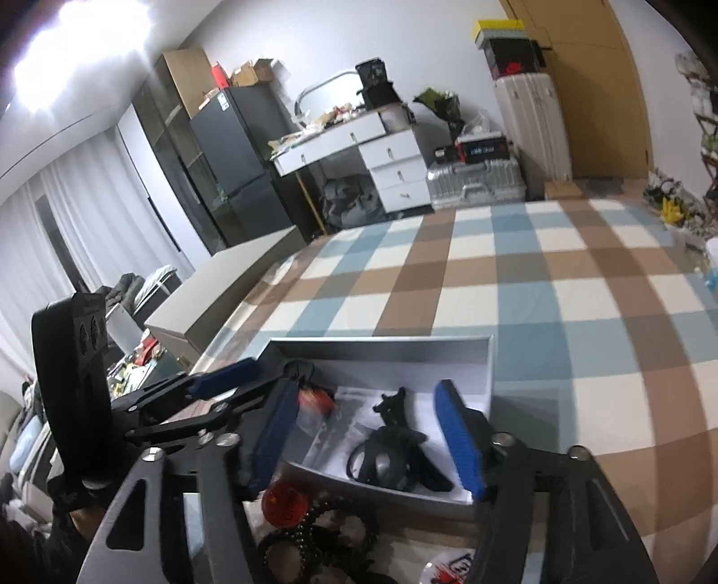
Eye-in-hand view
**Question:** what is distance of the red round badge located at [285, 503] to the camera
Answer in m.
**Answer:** Around 0.16 m.

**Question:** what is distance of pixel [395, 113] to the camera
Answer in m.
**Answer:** Around 1.26 m.

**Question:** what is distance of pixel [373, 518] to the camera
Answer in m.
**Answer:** Around 0.14 m.

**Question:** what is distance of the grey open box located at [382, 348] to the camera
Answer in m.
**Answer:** Around 0.19 m.

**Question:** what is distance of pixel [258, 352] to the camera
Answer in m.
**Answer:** Around 0.35 m.

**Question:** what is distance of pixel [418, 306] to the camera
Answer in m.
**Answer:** Around 0.30 m.

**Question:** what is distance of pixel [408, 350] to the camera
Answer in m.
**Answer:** Around 0.18 m.

